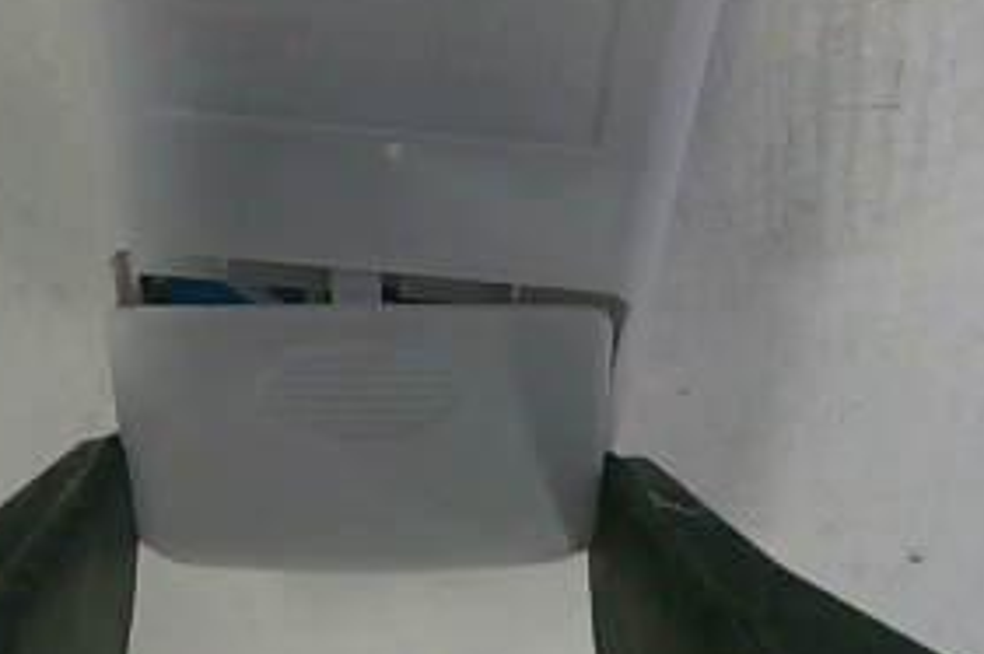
[INFO] the slightly shifted battery cover @ column 299, row 435 length: 5 cm
[INFO] estimated depth of the slightly shifted battery cover @ column 299, row 435: 13 cm
